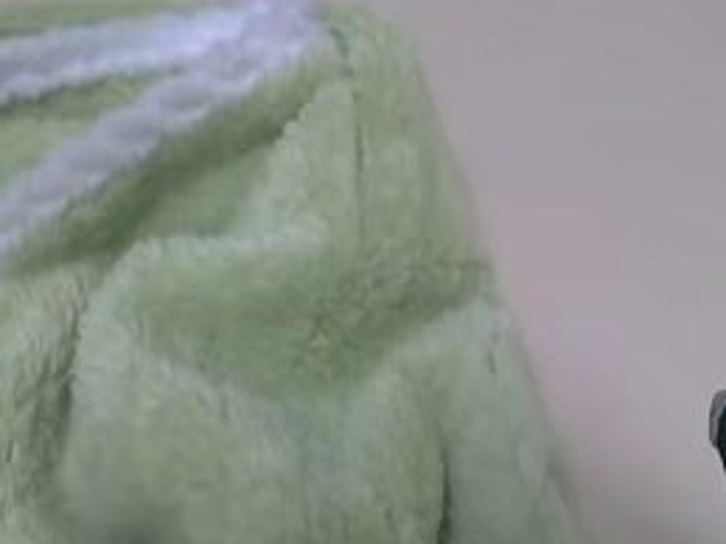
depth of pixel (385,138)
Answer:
184 millimetres
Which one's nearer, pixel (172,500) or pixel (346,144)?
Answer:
pixel (172,500)
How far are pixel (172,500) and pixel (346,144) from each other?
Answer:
65 millimetres
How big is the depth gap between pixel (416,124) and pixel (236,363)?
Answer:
26 millimetres
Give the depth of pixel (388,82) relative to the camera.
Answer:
188 millimetres
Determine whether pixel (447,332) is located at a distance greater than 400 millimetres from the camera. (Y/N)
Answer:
N
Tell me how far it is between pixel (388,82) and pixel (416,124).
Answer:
8 millimetres
